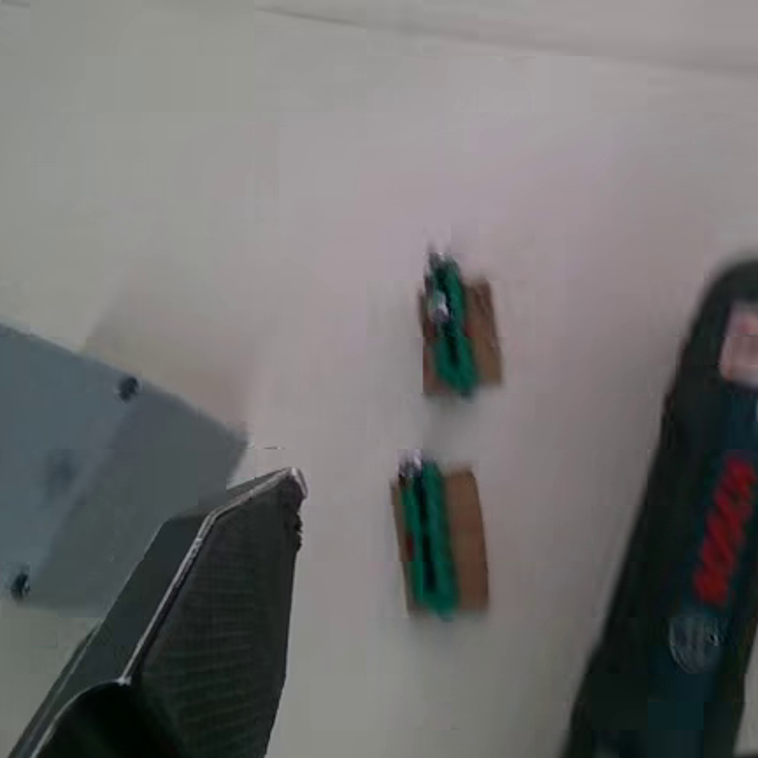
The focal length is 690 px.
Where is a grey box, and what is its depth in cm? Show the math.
Pixel: (55, 460)
Edge pixels: (0, 595), (113, 369)
Size in the image = sqrt((113 - 0)^2 + (595 - 369)^2) = 253 px
Real size: about 6.4 cm
Distance from the camera = focal length * real size / size in the image = 690 * 6.4 / 253 = 17.5 cm
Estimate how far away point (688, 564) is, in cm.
16.0
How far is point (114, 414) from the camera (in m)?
0.18
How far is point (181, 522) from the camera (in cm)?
7.8
